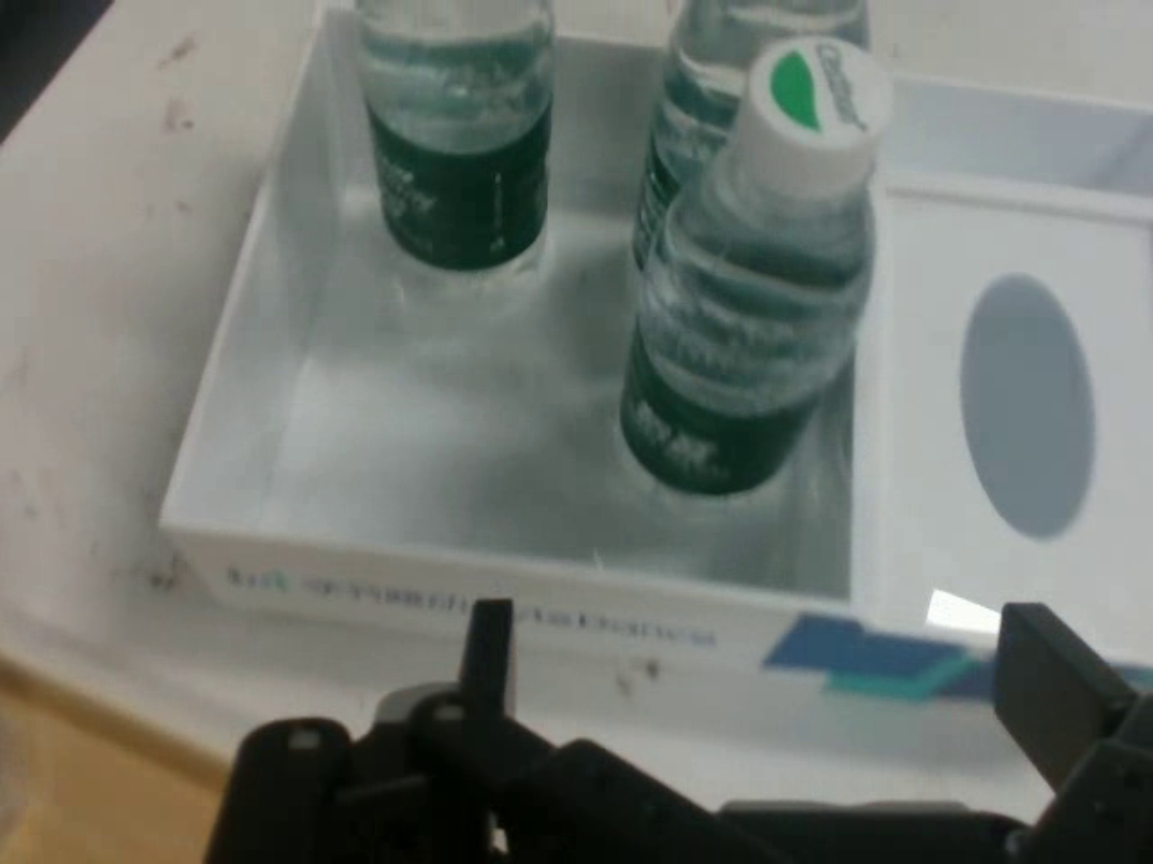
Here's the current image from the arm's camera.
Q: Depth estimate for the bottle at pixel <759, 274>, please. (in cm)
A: The distance from the camera to the bottle at pixel <759, 274> is 25.6 cm.
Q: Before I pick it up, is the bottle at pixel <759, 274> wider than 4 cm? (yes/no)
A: yes
